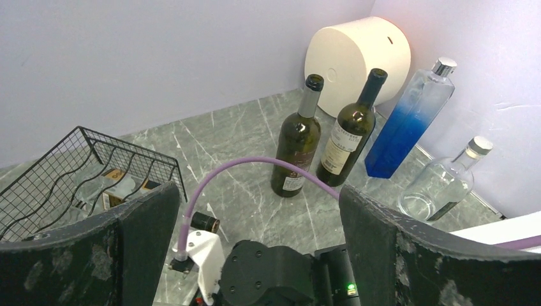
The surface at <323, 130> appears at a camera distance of 78.7 centimeters.
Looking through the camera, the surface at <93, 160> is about 62.5 centimeters away.
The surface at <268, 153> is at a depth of 70.5 centimeters.
